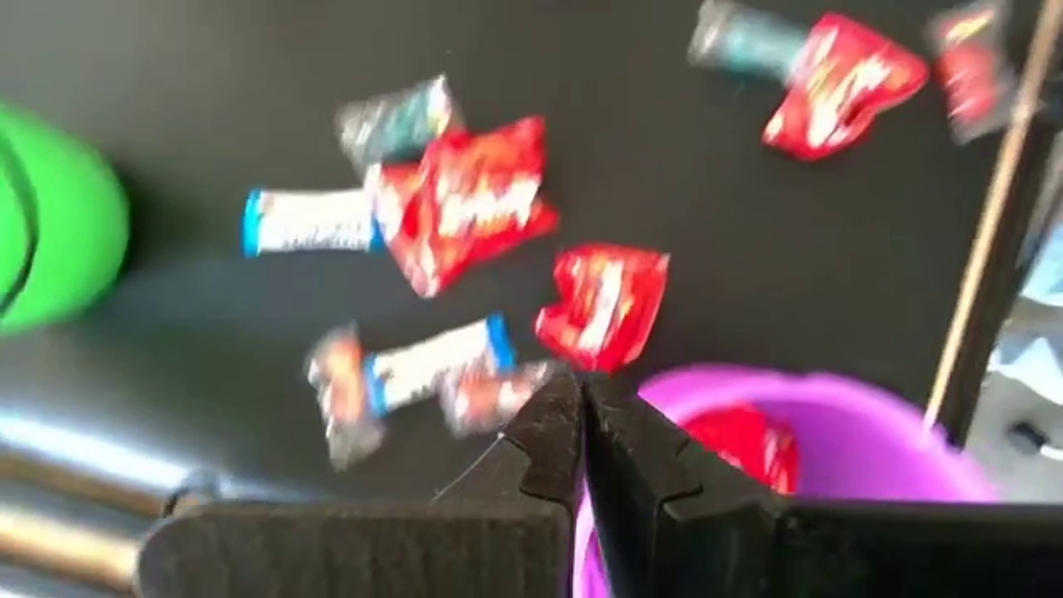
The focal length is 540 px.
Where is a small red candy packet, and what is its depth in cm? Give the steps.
Pixel: (610, 276)
Opposite edges: (559, 289), (653, 322)
Apparent size = sqrt((653 - 559)^2 + (322 - 289)^2) = 100 px
True size: about 6.2 cm
Distance from the camera = focal length * true size / apparent size = 540 * 6.2 / 100 = 33.5 cm
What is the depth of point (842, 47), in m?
0.313
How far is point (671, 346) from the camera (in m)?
0.339
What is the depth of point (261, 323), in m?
0.347
